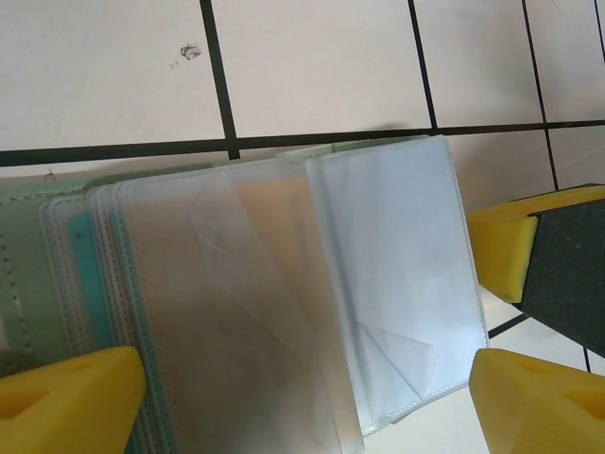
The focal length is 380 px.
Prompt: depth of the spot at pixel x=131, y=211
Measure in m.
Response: Relative to the camera, the spot at pixel x=131, y=211 sits at a depth of 0.094 m.

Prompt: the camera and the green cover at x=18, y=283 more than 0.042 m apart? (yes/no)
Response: yes

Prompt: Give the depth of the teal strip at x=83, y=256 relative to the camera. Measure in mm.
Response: From the viewpoint of this photo, the teal strip at x=83, y=256 is 92 mm away.

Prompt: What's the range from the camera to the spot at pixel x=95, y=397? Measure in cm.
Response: The distance from the camera to the spot at pixel x=95, y=397 is 7.5 cm.

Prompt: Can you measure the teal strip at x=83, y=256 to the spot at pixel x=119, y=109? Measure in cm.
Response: The actual distance between the teal strip at x=83, y=256 and the spot at pixel x=119, y=109 is close to 4.3 cm.

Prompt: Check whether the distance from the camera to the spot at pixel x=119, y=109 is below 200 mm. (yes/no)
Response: yes

